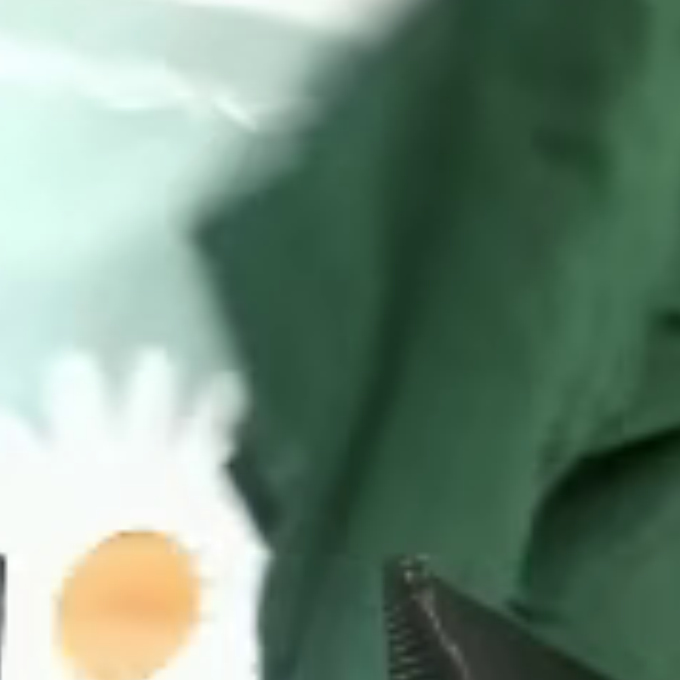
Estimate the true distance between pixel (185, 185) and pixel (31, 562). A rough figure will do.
87 millimeters.

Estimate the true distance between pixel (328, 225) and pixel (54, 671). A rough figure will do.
117 millimeters.

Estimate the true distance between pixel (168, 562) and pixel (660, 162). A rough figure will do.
172 millimeters.

